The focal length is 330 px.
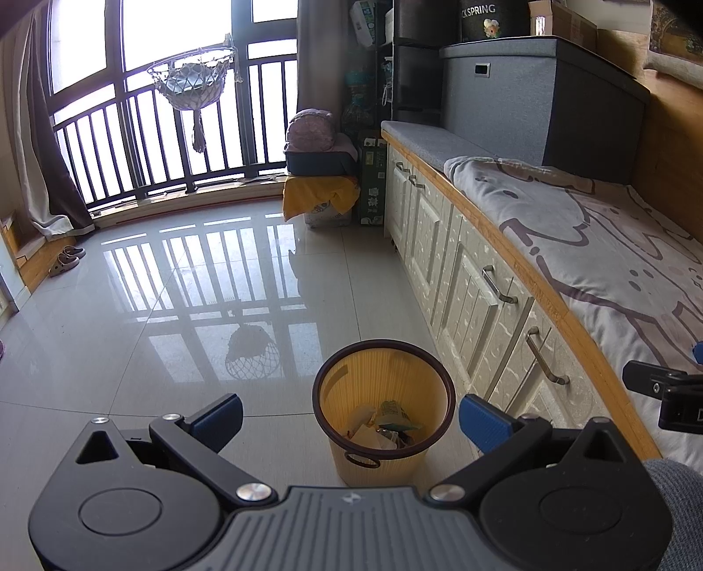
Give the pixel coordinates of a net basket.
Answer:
(193, 84)

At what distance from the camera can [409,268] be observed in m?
1.131

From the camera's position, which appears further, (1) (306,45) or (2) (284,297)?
(1) (306,45)

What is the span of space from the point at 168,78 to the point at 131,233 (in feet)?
3.538

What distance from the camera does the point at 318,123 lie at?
124.1 centimetres

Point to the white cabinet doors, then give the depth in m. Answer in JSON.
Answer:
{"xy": [479, 299], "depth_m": 0.609}

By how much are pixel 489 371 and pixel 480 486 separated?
22.74 inches

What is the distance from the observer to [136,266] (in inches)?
54.29

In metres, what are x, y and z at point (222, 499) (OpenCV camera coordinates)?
(-0.028, 0.039, 0.060)

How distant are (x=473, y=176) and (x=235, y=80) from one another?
1.748 metres

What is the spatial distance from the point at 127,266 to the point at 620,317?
1.841 meters

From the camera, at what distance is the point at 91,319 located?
1.087 m

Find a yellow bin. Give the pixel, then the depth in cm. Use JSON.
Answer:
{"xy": [385, 395], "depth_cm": 71.7}

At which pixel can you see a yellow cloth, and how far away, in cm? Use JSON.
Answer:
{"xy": [319, 196], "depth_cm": 137.8}

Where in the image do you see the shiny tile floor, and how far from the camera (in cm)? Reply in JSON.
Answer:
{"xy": [176, 308], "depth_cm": 113.1}

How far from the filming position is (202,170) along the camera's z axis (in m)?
1.806

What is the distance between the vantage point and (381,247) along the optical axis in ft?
4.661

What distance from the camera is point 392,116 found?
1158 mm

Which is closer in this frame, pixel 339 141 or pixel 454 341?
pixel 454 341

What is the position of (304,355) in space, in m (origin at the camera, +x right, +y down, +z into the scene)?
(-0.137, 0.103, 0.962)

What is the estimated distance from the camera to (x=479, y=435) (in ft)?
0.382

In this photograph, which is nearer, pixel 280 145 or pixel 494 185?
pixel 494 185

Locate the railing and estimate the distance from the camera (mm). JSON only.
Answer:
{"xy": [132, 145], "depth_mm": 1572}
